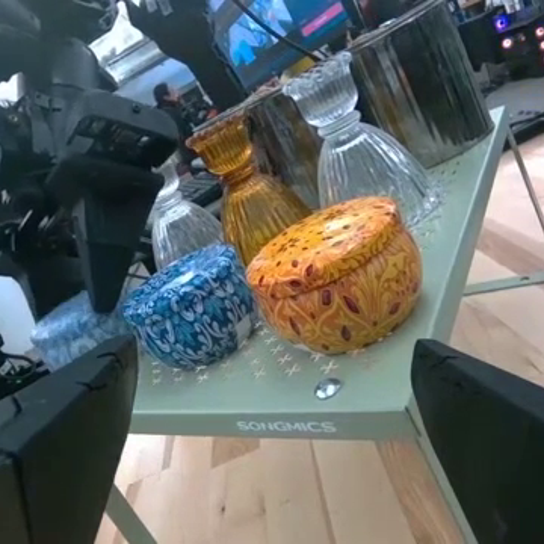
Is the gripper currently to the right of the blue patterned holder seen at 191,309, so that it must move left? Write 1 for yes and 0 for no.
1
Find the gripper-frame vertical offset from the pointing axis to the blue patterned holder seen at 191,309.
The up/down offset of the blue patterned holder seen at 191,309 from the tool axis, in the tool frame, is 38 millimeters down.
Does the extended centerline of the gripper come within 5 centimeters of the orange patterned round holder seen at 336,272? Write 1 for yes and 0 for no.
1
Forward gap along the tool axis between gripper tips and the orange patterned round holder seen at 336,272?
75 millimeters forward.
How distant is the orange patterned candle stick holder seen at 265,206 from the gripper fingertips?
196 millimeters away.
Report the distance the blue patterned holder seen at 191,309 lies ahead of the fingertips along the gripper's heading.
The blue patterned holder seen at 191,309 is 108 millimeters ahead.
